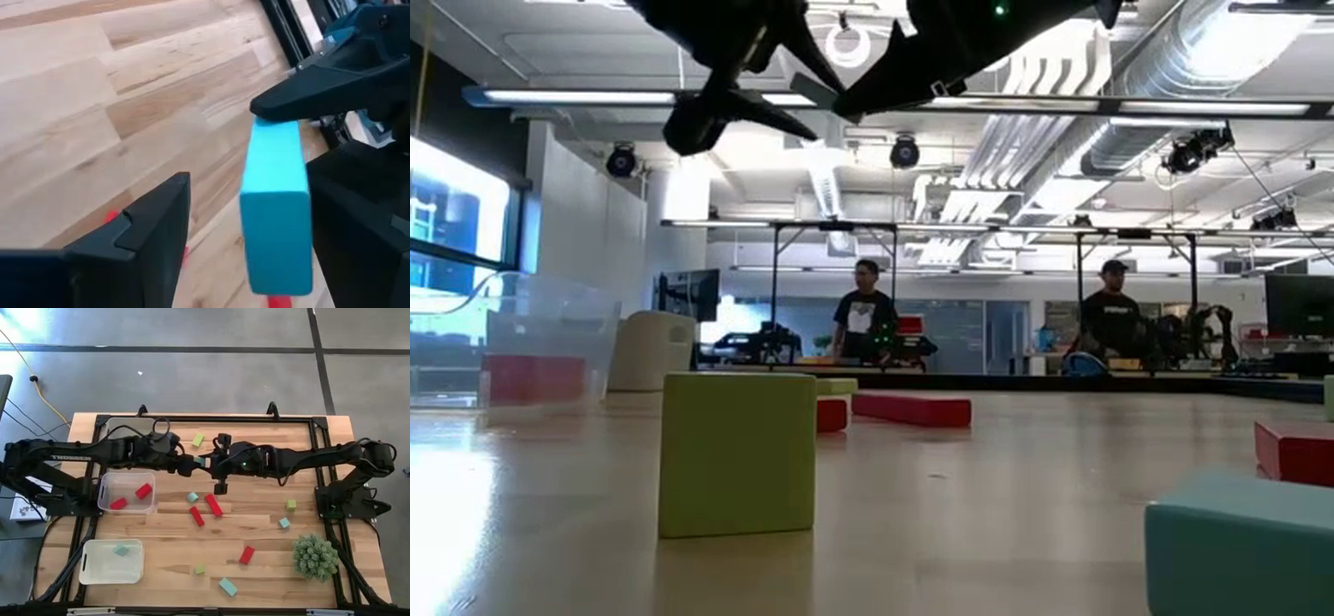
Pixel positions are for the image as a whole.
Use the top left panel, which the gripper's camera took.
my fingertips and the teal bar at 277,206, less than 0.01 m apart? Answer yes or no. no
